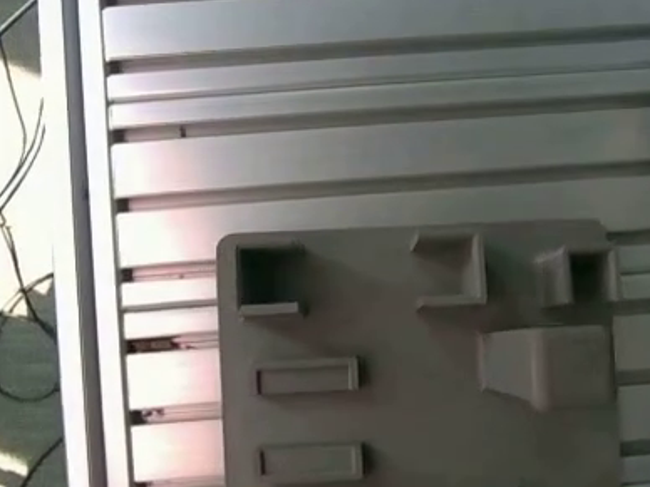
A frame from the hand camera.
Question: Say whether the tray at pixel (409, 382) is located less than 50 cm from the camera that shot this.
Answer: yep

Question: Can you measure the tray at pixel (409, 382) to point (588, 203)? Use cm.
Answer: 14.4 cm

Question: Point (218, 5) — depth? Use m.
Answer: 0.398 m

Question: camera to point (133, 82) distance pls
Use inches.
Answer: 15.6 in

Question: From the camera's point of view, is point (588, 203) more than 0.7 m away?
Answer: nope

